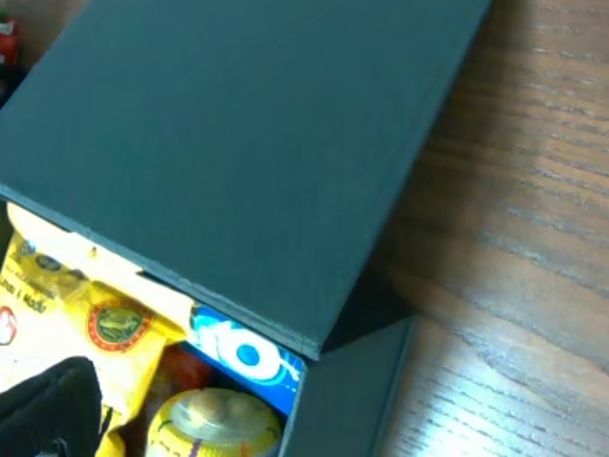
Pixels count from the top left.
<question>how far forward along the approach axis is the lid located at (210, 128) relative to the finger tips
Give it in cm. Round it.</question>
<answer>12 centimeters.</answer>
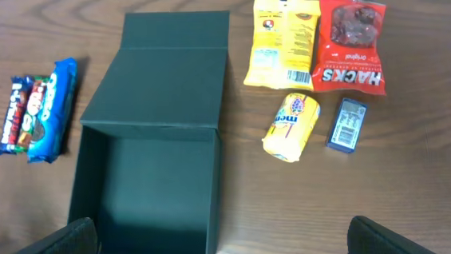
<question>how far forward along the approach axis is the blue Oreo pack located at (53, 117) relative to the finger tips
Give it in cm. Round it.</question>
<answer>33 centimeters.</answer>
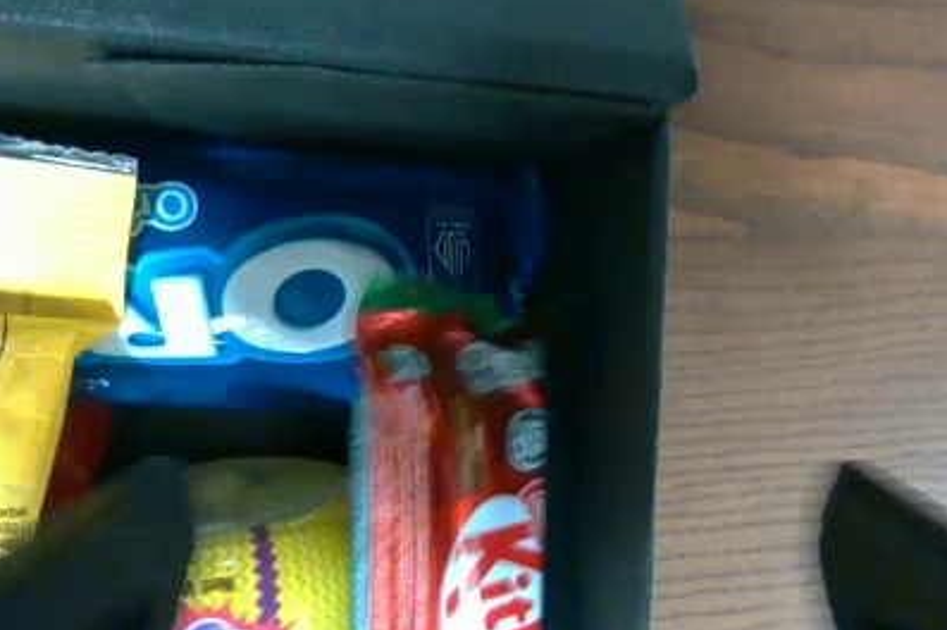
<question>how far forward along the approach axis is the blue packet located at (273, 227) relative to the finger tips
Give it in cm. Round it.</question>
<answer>5 centimeters.</answer>
